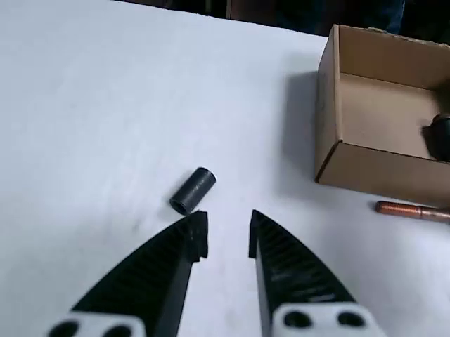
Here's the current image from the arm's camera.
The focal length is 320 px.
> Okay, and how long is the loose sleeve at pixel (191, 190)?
3.8 cm
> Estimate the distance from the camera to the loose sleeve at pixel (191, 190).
22.4 cm
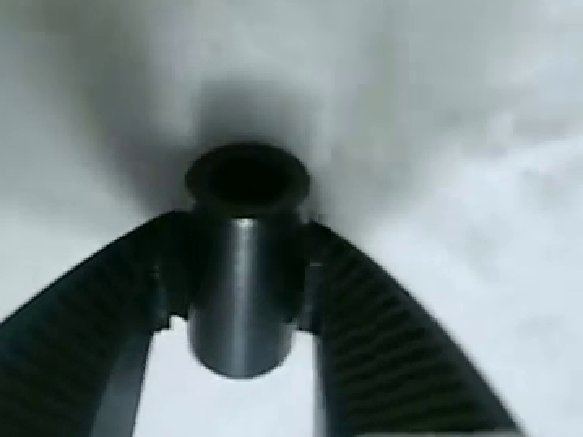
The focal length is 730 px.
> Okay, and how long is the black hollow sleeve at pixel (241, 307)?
4.1 cm
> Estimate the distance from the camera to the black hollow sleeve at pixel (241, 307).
12.0 cm
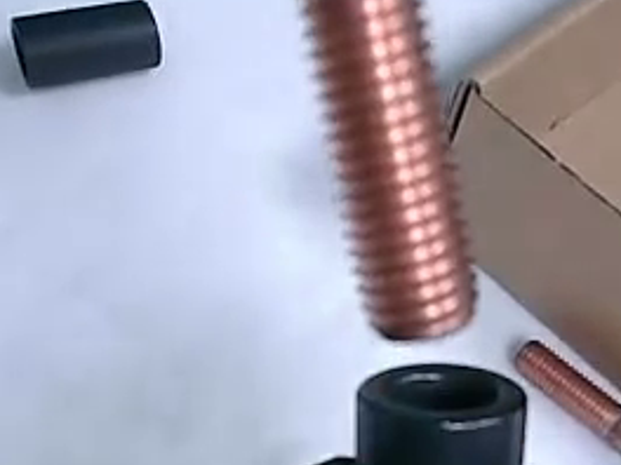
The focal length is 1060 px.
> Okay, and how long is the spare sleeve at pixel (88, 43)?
3.6 cm
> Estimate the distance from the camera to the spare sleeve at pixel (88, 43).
27.0 cm
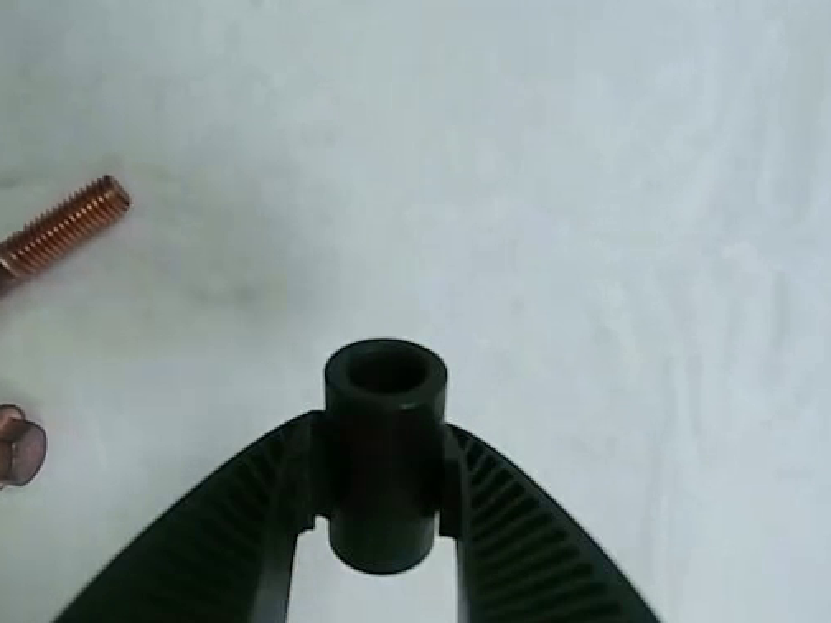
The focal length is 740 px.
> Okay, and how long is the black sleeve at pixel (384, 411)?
4.3 cm
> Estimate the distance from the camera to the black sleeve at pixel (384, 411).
11.6 cm
